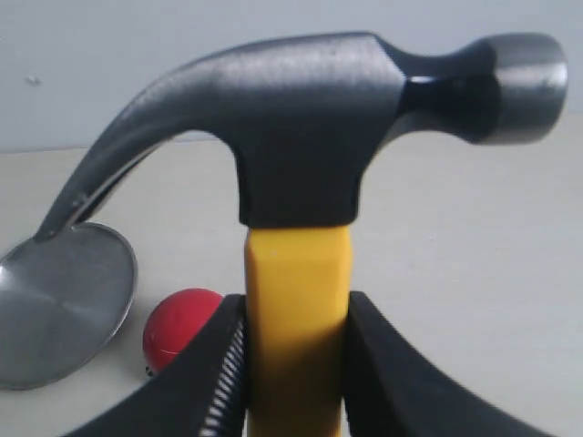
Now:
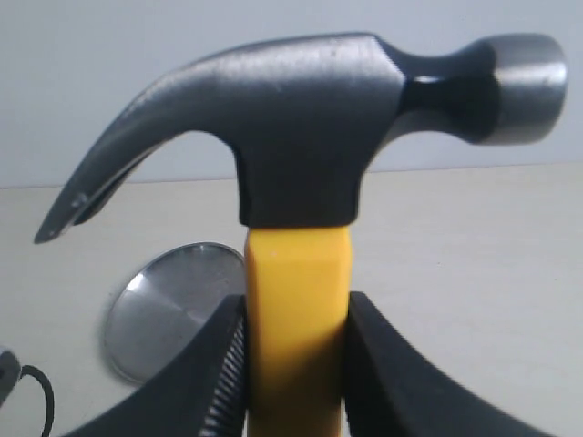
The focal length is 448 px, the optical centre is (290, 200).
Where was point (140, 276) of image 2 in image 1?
[2, 267]
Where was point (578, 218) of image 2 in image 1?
[451, 176]
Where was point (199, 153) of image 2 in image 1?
[62, 119]
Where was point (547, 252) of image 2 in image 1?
[424, 212]
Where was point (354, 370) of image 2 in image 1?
on the gripper
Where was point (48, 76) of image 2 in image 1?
out of view
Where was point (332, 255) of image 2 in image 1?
moved
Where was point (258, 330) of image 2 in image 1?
moved
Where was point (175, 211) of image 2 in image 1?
[41, 187]
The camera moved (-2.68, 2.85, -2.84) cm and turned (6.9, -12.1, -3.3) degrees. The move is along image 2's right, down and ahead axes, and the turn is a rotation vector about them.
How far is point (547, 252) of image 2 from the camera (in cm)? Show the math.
In image 1: (424, 212)
Lens distortion: small
Corrected for the turn = (424, 212) rotated by (-6.9, 12.1, 3.3) degrees = (536, 282)
Parallax in y = 282 - 252 = 30 px
Pixels from centre = 282 - 200 = 82 px
Depth = (focal length × move down - pixels from centre × move ahead) / parallax = (448 × 2.85 - 82 × (-2.84)) / 30 = (1276.8 - (-232.88)) / 30 = 1509.68 / 30 = 50.3 cm
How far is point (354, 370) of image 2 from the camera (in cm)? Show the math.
In image 1: it moves with the camera, so can't triangulate
Depth ≈ 9.4 cm
